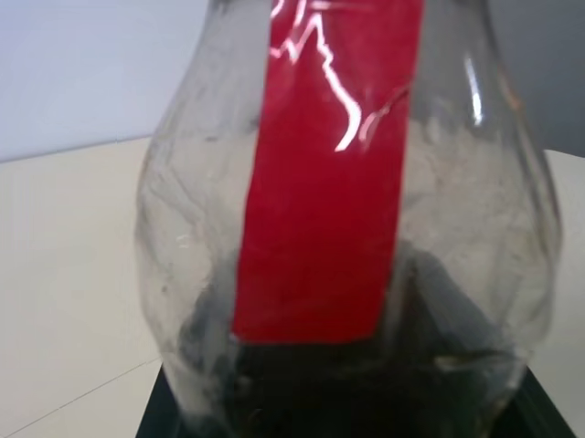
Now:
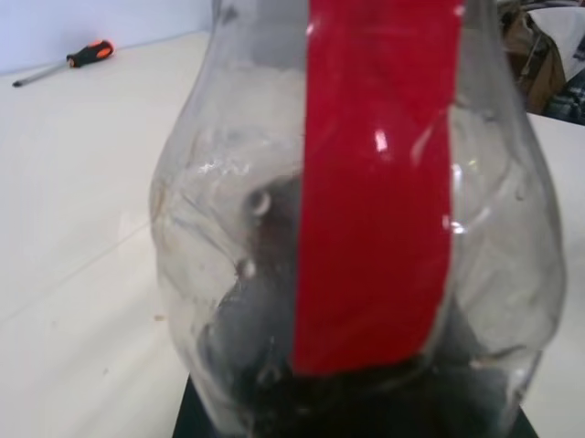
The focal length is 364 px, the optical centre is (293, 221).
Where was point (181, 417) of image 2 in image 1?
on the gripper
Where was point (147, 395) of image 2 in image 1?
out of view
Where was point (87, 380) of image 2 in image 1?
out of view
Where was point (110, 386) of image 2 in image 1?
out of view
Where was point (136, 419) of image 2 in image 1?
out of view
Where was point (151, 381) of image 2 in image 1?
out of view
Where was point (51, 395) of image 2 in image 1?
out of view
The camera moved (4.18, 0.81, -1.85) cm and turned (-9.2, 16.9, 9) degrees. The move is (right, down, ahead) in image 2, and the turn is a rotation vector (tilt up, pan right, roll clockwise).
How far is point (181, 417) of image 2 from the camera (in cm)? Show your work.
In image 1: it moves with the camera, so can't triangulate
Estimated depth ≈ 7.0 cm
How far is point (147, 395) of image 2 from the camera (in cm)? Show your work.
In image 1: out of view, so can't triangulate
Estimated depth ≈ 18.7 cm
